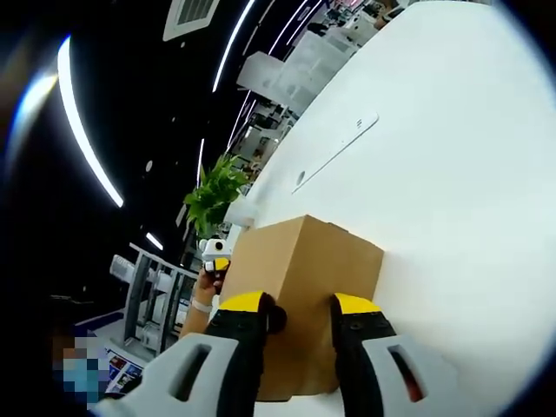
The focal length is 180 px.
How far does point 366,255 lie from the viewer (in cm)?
12.5

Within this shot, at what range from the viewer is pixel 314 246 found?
0.364 ft

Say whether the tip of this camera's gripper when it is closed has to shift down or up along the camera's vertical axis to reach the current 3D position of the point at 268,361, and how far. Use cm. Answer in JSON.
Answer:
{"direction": "down", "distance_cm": 3.7}

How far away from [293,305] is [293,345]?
0.029 meters

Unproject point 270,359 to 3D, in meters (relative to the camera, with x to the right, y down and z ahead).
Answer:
(-0.013, 0.090, 0.084)

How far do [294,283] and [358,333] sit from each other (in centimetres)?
4.8

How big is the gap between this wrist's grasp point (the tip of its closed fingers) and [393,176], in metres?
0.125

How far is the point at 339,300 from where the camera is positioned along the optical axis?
9.4 centimetres

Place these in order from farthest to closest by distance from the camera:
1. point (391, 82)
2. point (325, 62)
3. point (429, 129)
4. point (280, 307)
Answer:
point (325, 62) → point (391, 82) → point (429, 129) → point (280, 307)

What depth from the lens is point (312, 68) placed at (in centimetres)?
83.7

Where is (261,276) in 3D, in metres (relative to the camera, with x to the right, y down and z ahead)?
(-0.022, 0.048, 0.127)

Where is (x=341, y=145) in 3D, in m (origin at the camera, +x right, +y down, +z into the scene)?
(0.081, -0.107, 0.272)

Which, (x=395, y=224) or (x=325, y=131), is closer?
(x=395, y=224)

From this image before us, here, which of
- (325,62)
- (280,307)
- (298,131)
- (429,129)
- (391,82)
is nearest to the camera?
(280,307)

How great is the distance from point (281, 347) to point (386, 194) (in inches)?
5.98

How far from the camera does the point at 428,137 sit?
0.120 m

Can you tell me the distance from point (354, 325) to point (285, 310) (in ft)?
0.135

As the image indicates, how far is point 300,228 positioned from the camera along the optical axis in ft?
0.364

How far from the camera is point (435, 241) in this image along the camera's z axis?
0.303 ft

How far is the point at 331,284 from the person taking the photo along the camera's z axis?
4.29 inches

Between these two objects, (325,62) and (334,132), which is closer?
(334,132)

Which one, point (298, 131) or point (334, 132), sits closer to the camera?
point (334, 132)

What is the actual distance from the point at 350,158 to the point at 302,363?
0.240 m

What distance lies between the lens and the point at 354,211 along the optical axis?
0.187m

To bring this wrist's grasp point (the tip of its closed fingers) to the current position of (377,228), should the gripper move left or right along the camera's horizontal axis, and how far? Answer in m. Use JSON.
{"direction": "right", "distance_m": 0.065}

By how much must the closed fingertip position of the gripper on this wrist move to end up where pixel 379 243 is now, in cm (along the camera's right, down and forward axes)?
(6.3, -2.8, 1.3)
